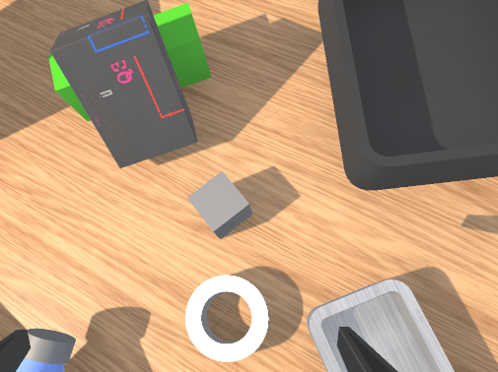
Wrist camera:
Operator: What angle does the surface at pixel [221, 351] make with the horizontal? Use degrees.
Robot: 0
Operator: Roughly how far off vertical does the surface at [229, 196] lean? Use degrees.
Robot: 90
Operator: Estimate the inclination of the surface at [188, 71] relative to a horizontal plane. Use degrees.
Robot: 90
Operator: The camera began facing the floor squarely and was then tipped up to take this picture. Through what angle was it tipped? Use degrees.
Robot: 18
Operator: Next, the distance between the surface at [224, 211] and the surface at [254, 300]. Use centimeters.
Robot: 6.0
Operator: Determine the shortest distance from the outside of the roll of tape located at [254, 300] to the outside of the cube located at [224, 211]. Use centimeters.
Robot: 2.7
